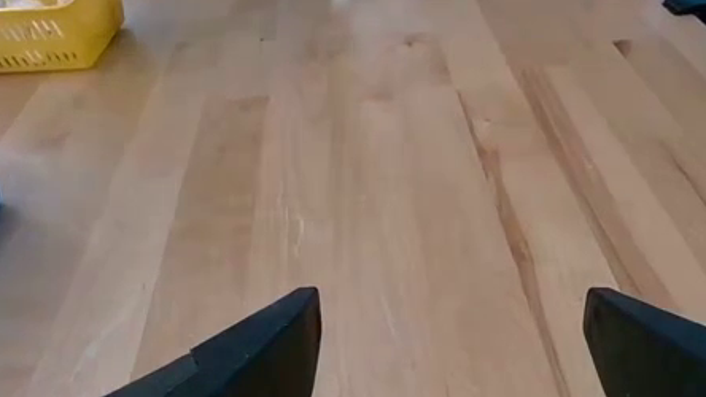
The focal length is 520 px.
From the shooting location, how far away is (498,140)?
1.098 ft

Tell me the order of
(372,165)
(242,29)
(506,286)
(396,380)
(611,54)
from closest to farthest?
(396,380) → (506,286) → (372,165) → (611,54) → (242,29)

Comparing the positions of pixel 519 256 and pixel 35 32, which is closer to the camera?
pixel 519 256

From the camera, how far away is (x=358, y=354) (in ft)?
0.762

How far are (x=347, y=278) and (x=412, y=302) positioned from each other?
37 millimetres

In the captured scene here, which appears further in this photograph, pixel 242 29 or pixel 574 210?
pixel 242 29

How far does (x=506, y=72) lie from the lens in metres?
0.397

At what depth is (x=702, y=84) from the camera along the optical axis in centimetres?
35.9

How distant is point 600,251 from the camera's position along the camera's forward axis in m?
0.258

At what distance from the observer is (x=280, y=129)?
14.52 inches

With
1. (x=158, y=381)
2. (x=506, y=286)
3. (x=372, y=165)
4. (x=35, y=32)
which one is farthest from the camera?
(x=35, y=32)

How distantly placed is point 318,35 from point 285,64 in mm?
54

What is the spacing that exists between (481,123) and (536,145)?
0.140 ft

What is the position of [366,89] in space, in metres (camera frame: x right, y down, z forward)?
(0.011, -0.082, 0.395)

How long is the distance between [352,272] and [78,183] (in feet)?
0.644

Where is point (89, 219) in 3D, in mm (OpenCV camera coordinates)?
(-154, 13, 320)

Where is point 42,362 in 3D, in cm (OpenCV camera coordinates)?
(-14.3, 7.7, 24.9)

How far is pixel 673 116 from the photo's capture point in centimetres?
33.6

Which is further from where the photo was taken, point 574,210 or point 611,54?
point 611,54

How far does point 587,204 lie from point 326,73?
0.228m

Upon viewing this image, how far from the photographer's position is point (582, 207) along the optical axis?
28.3 cm

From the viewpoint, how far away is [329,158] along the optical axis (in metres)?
0.339

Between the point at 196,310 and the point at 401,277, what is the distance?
10.3 cm
